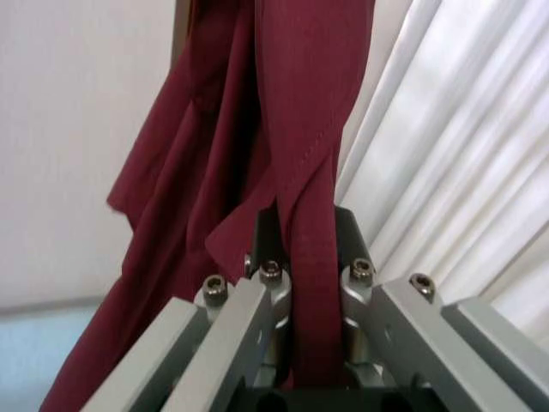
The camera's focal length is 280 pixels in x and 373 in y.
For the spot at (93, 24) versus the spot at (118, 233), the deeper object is the spot at (118, 233).
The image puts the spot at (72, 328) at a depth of 56.9 cm.
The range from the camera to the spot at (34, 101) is 37.6 cm.
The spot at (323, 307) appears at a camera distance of 9.4 cm.
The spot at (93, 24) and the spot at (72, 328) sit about 45.9 cm from each other.
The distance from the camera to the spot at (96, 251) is 54.2 cm.
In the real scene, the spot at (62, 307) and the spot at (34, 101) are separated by 35.3 cm, point to point.
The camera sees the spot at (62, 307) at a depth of 57.7 cm.
